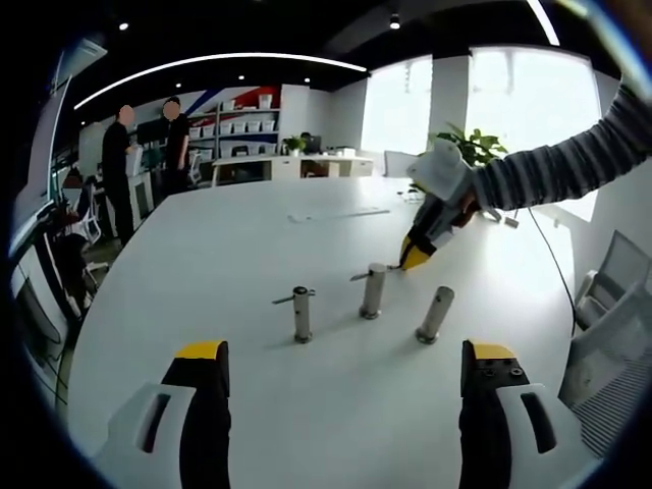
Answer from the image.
[INFO] the surface at (456, 177) z distance from camera: 0.23 metres
[INFO] farther from viewpoint the surface at (433, 374) vs the surface at (369, 121): the surface at (369, 121)
[INFO] 3D distance between the surface at (446, 304) and the surface at (433, 374): 0.07 metres
[INFO] the surface at (317, 99) z distance from camera: 4.62 metres
[INFO] the surface at (446, 304) depth from viewpoint: 0.18 metres
[INFO] the surface at (235, 92) to the surface at (317, 99) straight line: 2.14 metres
[INFO] the surface at (321, 124) camera range: 4.95 metres
